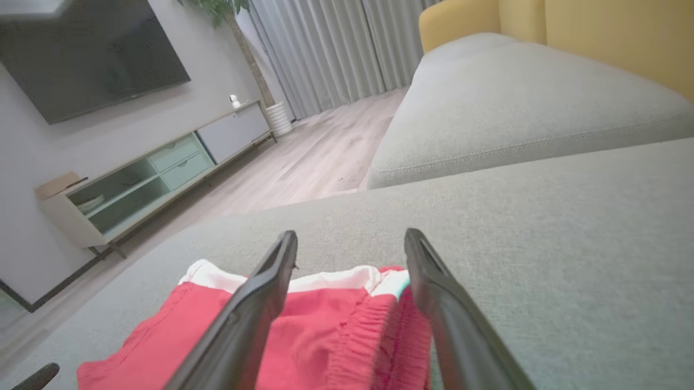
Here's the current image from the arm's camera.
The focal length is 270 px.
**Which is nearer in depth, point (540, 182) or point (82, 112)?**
The closer one is point (540, 182).

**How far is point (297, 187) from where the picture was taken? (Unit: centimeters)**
It's 162 centimeters away.

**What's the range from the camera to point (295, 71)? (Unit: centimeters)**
About 357 centimeters from the camera.

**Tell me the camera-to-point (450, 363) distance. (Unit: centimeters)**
Approximately 7 centimeters.

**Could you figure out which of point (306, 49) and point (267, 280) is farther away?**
Point (306, 49) is the more distant one.

